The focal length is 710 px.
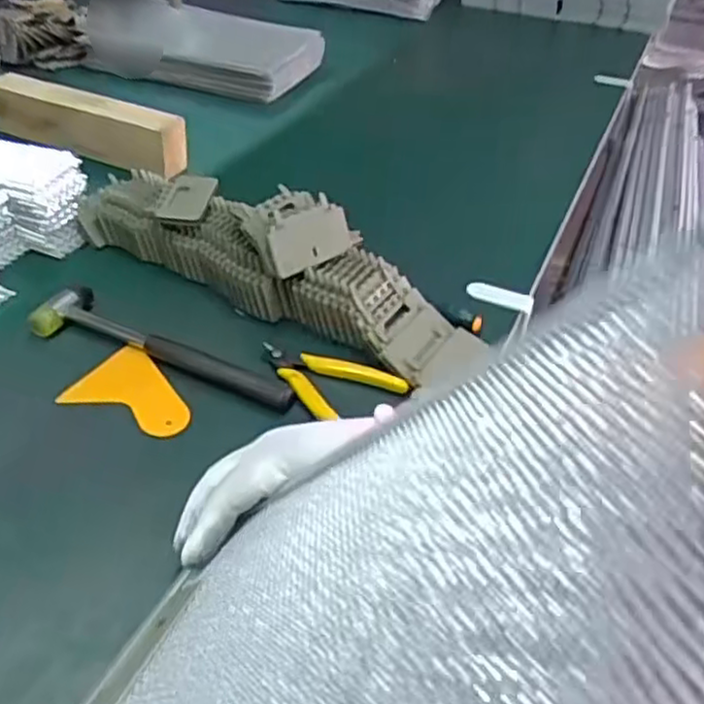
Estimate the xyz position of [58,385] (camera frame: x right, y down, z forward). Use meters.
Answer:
(-0.233, 0.026, 0.555)

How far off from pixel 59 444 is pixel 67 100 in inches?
19.39

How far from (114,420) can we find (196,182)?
0.267 m

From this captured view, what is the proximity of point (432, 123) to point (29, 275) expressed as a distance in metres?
0.836

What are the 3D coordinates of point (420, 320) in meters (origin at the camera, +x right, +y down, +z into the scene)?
(0.058, -0.027, 0.617)

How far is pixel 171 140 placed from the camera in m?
0.801

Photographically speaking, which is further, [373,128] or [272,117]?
[373,128]

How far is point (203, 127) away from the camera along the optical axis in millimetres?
1085

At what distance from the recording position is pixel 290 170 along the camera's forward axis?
120.1cm

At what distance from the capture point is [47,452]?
507mm

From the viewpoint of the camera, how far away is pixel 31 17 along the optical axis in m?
1.069

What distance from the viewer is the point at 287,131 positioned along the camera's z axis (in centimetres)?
111.7

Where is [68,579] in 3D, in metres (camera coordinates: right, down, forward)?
(-0.174, 0.139, 0.436)

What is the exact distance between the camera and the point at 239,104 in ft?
3.393

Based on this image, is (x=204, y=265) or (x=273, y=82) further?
(x=273, y=82)

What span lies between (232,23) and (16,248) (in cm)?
69.1

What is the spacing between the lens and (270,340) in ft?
2.002

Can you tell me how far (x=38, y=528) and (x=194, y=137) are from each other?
789 millimetres

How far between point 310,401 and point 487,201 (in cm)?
100.5

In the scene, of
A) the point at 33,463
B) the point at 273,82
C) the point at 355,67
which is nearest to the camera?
the point at 33,463

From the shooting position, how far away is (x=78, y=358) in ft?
1.876

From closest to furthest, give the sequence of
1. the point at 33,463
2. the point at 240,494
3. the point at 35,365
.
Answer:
the point at 240,494
the point at 33,463
the point at 35,365
